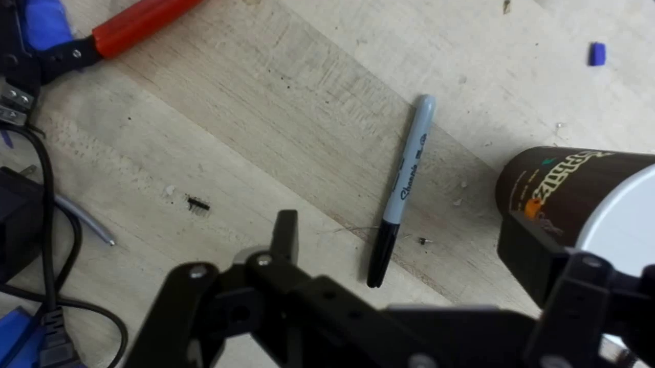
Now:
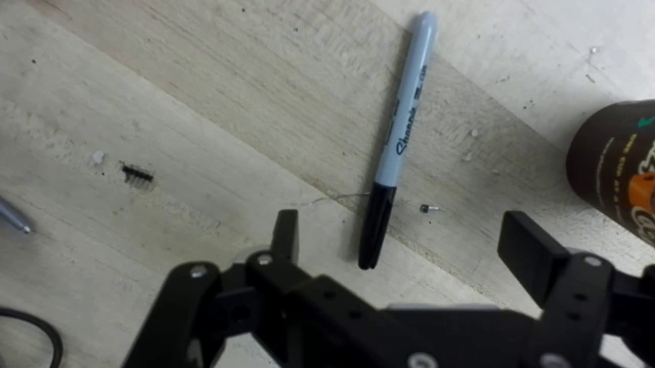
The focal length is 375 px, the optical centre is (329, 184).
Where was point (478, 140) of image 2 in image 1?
[466, 190]
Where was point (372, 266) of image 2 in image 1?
[378, 284]
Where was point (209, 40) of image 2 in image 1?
[261, 107]
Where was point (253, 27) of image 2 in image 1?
[295, 99]
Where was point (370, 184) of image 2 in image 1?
[379, 220]
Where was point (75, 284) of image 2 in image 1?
[142, 287]
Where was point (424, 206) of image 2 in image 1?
[422, 239]
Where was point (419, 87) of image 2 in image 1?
[420, 149]
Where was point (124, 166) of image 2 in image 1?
[188, 198]
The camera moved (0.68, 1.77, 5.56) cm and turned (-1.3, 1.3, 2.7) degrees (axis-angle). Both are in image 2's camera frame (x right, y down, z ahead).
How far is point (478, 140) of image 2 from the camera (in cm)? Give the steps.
Same point in image 1: (466, 190)
Lens distortion: small
With the camera's turn undone = (466, 190) rotated by (1.3, -1.3, -2.7) degrees = (456, 175)
Parallax in y = 175 - 140 = 35 px
Pixels from centre = 175 - 184 = -9 px
Depth = (focal length * move down - pixels from centre * move ahead) / parallax = (375 * 1.77 - (-9) * 5.56) / 35 = (663.75 - (-50.04)) / 35 = 713.79 / 35 = 20.4 cm
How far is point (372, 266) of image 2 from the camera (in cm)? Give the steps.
Same point in image 1: (378, 284)
Lens distortion: small
With the camera's turn undone = (378, 284) rotated by (1.3, -1.3, -2.7) degrees = (374, 272)
Parallax in y = 272 - 266 = 6 px, too small to triangulate
Depth by eye ≈ 21.4 cm
